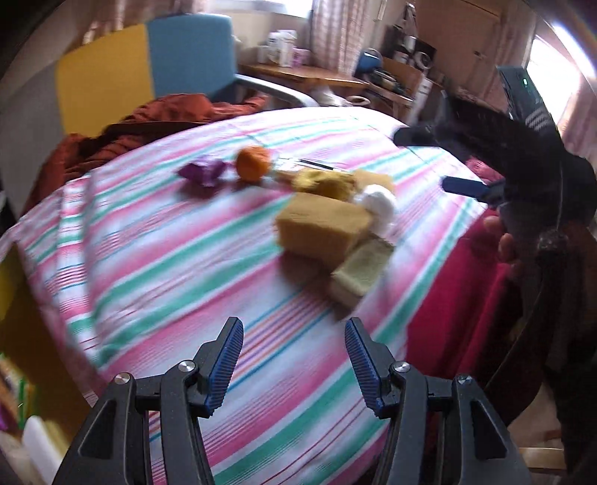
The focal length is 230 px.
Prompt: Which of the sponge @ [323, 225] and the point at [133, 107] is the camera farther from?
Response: The point at [133, 107]

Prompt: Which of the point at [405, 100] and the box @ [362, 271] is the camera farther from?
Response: The point at [405, 100]

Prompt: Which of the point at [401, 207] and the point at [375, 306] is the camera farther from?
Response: The point at [401, 207]

